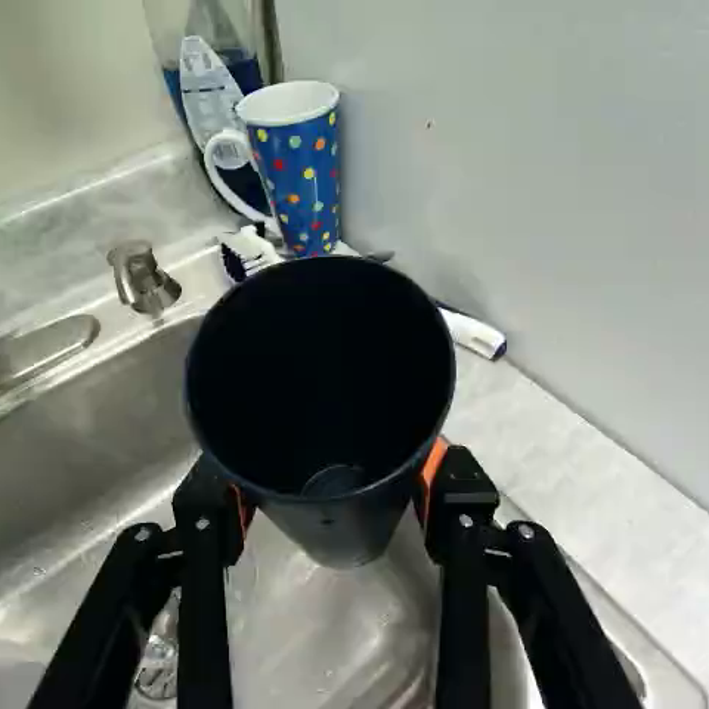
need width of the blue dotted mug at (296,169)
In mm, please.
Close to 124 mm.
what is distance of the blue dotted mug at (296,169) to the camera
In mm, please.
It's about 309 mm away.
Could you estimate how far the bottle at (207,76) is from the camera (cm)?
30.6 cm or so.
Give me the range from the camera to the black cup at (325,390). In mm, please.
Maybe 168 mm.
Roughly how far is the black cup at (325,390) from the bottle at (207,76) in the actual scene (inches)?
Roughly 12.6 in in a straight line.
